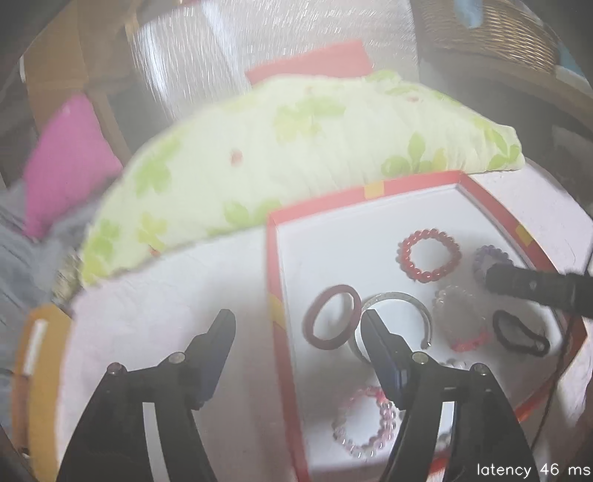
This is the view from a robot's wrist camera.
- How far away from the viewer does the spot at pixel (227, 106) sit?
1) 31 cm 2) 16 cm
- 1)
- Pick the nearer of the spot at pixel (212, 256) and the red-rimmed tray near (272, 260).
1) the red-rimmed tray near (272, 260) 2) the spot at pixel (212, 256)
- 1)
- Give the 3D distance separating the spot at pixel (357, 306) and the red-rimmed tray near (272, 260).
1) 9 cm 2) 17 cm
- 1)
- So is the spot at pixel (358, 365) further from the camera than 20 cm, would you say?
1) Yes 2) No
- 2)
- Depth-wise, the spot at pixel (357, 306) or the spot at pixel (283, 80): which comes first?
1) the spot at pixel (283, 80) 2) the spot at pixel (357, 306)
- 2)
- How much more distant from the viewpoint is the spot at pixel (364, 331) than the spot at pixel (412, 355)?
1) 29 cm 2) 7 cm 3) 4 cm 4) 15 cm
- 3)
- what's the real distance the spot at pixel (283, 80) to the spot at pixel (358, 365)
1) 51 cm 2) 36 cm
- 1)
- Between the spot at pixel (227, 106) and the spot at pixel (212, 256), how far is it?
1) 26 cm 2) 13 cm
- 1)
